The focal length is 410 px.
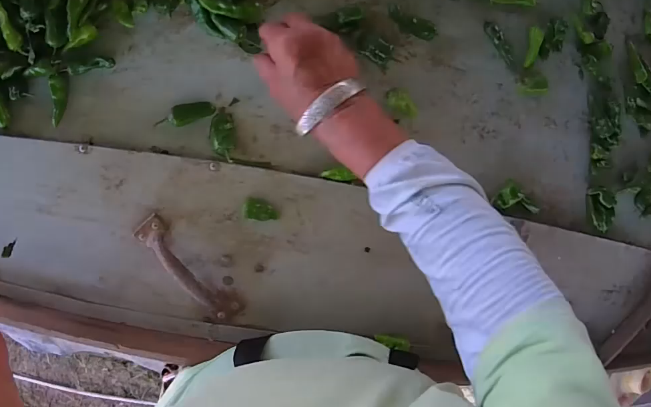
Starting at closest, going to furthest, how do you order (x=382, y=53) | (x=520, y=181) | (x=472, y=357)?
(x=472, y=357)
(x=382, y=53)
(x=520, y=181)

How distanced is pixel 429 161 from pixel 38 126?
0.408 metres

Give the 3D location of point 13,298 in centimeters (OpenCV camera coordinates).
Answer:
(-38.6, 11.8, 39.4)

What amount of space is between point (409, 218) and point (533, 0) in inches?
13.97

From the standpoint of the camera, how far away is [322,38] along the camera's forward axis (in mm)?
321

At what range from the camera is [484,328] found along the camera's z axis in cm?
26.1

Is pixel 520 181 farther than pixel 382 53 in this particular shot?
Yes

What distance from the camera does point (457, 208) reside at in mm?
280

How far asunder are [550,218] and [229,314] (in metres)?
0.452

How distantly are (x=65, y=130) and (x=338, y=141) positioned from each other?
30.3 centimetres

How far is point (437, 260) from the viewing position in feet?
0.915

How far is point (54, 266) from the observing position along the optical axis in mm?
400

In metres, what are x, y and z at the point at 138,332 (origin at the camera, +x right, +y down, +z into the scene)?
(-0.223, 0.157, 0.442)

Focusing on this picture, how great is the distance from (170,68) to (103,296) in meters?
0.276

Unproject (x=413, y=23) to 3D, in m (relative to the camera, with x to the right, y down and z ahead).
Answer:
(0.102, -0.194, 0.409)

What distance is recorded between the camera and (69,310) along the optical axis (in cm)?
41.8

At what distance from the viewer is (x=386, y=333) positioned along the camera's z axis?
1.623 ft

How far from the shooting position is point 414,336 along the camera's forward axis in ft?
1.609

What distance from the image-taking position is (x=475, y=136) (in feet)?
1.525

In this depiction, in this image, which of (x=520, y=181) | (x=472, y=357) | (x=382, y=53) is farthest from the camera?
(x=520, y=181)

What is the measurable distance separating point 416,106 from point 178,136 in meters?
0.261
